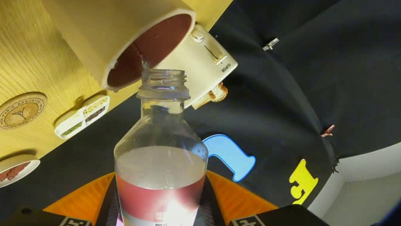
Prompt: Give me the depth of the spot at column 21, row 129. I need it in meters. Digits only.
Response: 0.205

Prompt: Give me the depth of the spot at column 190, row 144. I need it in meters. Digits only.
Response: 0.109

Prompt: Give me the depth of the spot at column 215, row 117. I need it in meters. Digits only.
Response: 0.869

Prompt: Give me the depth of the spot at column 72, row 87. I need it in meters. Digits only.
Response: 0.261

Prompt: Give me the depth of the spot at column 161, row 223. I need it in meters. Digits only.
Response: 0.105

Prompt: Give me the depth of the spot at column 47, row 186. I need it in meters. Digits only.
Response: 0.487

